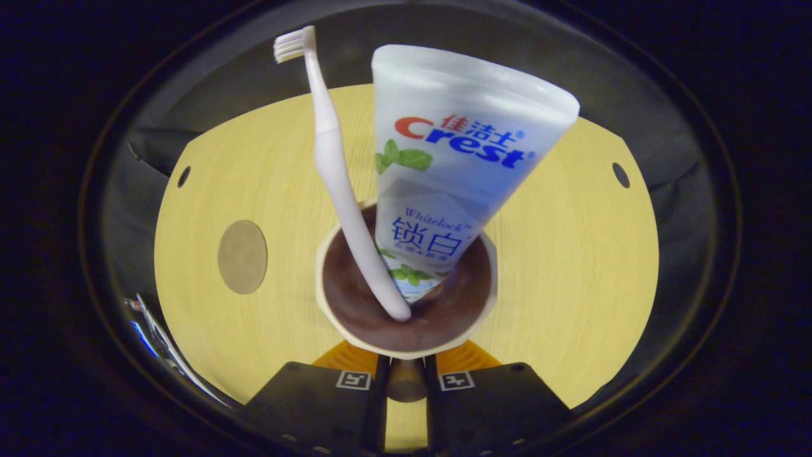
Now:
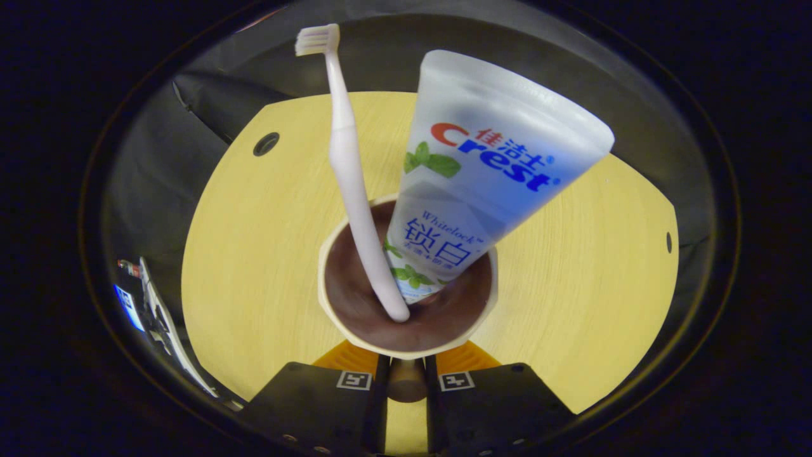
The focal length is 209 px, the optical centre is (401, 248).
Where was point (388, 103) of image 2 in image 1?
[342, 96]
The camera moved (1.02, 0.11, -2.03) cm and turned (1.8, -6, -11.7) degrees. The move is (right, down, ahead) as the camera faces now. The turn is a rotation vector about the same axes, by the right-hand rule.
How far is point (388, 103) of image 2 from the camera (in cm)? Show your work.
In image 1: (342, 96)
Lens distortion: too large to triangulate
Depth by eye ≈ 25.6 cm
